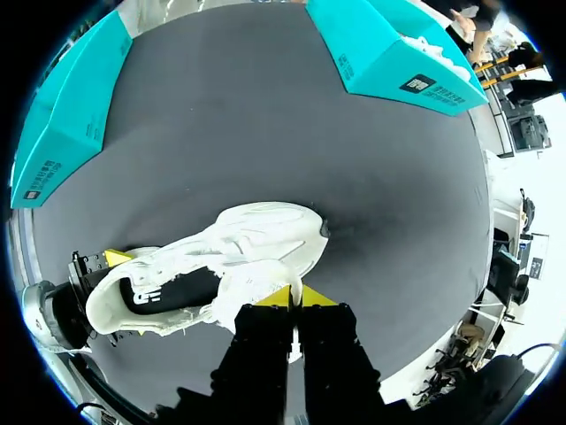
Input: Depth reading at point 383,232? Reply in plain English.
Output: Roughly 10.4 inches from the viewpoint.
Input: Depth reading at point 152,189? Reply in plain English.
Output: Roughly 7.3 inches from the viewpoint.
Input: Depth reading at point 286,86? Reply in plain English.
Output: Roughly 8.6 inches from the viewpoint.
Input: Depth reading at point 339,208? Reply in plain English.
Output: Roughly 9.6 inches from the viewpoint.
